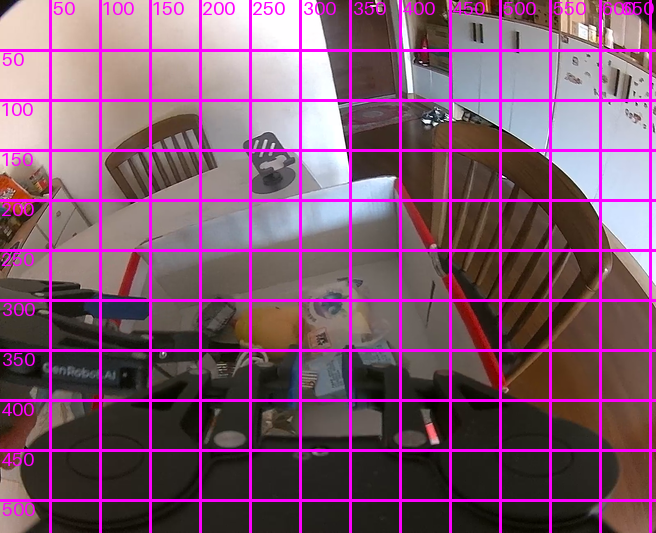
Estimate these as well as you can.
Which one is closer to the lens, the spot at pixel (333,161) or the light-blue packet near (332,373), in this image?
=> The light-blue packet near (332,373)
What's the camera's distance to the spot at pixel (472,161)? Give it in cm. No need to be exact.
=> Roughly 53cm
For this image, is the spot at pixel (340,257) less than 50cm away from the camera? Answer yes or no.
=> Yes
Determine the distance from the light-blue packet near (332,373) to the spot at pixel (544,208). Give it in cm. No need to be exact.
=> Roughly 43cm
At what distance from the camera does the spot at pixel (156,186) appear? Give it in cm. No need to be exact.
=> Roughly 115cm
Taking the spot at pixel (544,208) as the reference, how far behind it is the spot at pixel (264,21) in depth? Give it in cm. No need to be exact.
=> Roughly 42cm
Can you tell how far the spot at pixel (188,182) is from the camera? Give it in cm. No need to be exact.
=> Roughly 58cm
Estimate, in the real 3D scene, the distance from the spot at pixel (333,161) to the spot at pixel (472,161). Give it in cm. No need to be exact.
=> Roughly 93cm
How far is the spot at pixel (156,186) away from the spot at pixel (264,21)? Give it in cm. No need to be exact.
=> Roughly 82cm
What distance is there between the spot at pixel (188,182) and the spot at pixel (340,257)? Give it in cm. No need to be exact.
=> Roughly 43cm
